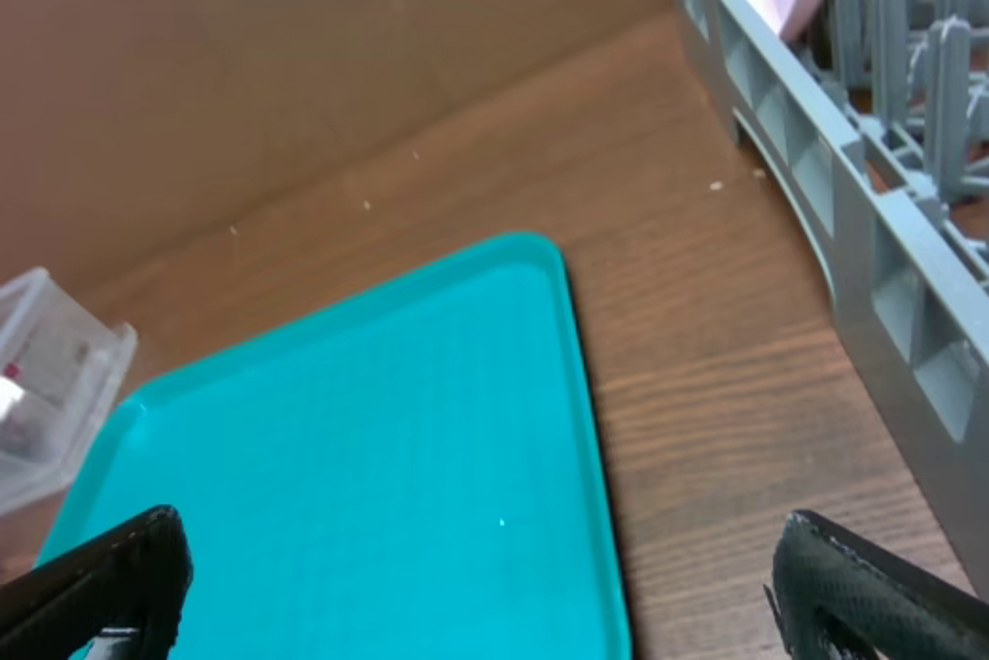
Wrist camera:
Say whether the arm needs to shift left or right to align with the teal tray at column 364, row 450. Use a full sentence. In the photo, the teal tray is found to the left of the gripper.
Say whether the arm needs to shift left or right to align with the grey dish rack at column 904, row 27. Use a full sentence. In the photo, the grey dish rack is found to the right of the gripper.
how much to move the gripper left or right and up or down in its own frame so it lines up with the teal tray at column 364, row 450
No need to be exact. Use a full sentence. To line the gripper up with the teal tray at column 364, row 450 in its own frame, it should move 0.07 m left and 0.16 m down.
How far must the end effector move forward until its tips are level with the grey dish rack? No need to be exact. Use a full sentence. The approach-axis offset between the TCP and the grey dish rack is 0.24 m.
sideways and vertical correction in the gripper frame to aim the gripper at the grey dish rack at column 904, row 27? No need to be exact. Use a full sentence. The sideways and vertical offset from the gripper's axis to the grey dish rack at column 904, row 27 is 0.19 m right and 0.08 m up.
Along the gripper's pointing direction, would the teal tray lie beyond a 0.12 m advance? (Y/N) Y
